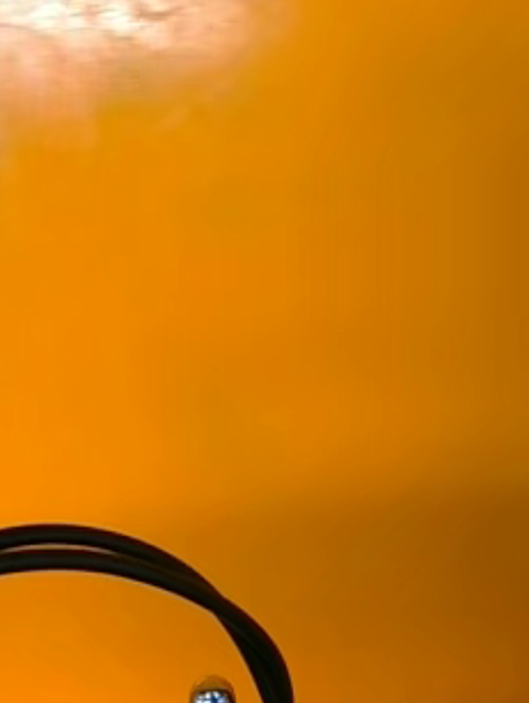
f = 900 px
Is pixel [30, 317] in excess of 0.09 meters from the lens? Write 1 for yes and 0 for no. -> 1
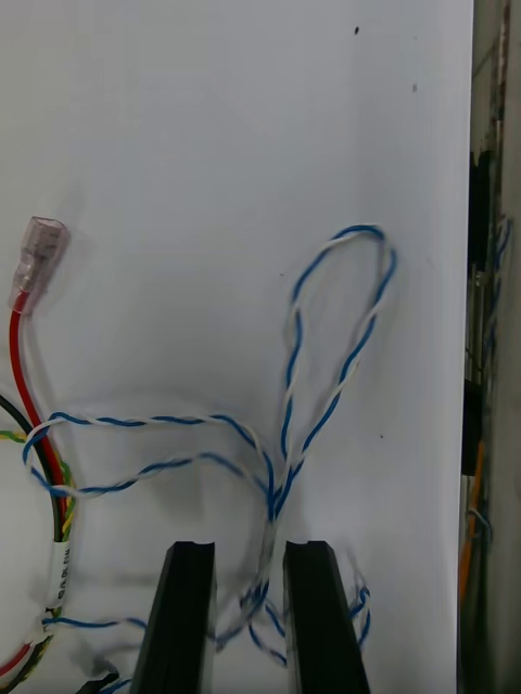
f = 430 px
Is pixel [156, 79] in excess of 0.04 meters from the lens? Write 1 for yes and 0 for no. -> 1
